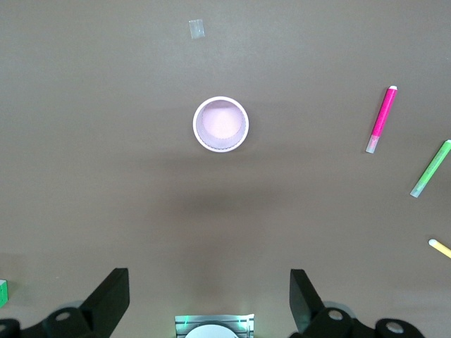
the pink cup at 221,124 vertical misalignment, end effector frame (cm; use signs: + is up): 12.2
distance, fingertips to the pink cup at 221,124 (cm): 39.4
